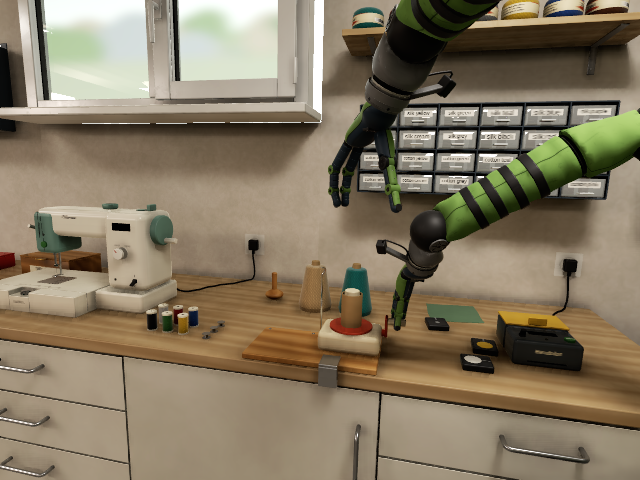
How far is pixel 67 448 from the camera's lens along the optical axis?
1032 millimetres

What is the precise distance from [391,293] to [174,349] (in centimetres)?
76.0

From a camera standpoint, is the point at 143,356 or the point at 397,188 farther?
the point at 143,356

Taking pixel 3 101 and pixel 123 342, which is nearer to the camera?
pixel 123 342

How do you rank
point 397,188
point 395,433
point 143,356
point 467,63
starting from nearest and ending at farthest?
point 397,188 → point 395,433 → point 143,356 → point 467,63

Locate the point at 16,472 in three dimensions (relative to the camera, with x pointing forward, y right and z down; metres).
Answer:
(1.034, -0.804, 0.616)

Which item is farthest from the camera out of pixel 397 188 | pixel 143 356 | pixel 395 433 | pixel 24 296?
pixel 24 296

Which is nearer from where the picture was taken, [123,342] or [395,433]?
[395,433]

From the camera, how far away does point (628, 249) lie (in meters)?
1.216

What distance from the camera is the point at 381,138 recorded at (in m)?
0.582

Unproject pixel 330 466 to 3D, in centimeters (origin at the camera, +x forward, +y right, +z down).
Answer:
(86.5, 2.3, 50.2)

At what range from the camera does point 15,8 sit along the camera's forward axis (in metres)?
1.562

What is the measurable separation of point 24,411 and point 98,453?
240 millimetres

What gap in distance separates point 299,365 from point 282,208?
0.723 m

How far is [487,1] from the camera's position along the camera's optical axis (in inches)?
13.73

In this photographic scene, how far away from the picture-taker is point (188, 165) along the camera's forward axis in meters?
1.502

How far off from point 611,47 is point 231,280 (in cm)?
144.1

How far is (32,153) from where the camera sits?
165.3 centimetres

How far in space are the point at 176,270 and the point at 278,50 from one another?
0.923 m

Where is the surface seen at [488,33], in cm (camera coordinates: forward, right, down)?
(107.1, 46.3, -56.7)

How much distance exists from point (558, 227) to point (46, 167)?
6.495 feet

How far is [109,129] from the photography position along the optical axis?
61.17 inches

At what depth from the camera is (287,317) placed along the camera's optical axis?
112.7 centimetres
